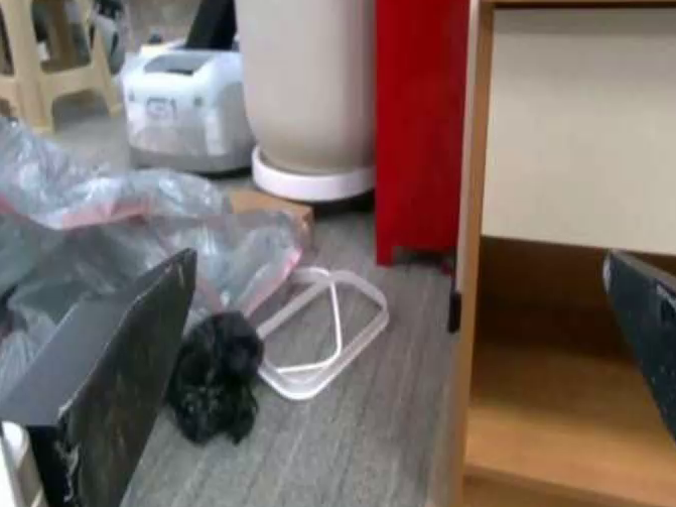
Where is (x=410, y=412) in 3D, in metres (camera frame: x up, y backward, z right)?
(-0.167, -0.691, 0.102)

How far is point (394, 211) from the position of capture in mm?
962

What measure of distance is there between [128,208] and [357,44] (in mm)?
524

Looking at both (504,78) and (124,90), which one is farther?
(124,90)

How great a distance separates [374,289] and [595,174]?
0.54 m

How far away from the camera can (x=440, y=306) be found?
2.905 ft

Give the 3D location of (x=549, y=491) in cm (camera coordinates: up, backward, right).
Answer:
(-18.5, -50.7, 22.0)

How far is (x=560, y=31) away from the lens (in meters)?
0.36

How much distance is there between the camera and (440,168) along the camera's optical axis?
0.92 meters

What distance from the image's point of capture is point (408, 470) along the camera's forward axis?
62.0 cm

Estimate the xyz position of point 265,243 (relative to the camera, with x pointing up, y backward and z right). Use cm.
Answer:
(1.4, -87.0, -12.6)

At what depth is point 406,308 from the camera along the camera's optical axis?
882 mm

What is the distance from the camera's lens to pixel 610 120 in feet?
1.21

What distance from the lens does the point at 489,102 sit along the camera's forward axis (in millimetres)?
390

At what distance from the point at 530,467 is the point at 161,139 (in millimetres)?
1187

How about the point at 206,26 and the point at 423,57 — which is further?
the point at 206,26

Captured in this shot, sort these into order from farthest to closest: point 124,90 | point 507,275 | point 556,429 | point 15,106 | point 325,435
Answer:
point 15,106
point 124,90
point 507,275
point 325,435
point 556,429

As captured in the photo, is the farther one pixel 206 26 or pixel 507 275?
pixel 206 26

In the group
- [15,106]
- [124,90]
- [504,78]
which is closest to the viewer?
[504,78]

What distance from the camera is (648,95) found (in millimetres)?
355

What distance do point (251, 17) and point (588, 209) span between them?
0.82 meters

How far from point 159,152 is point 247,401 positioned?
2.942 feet

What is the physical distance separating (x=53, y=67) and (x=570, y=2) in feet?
7.71
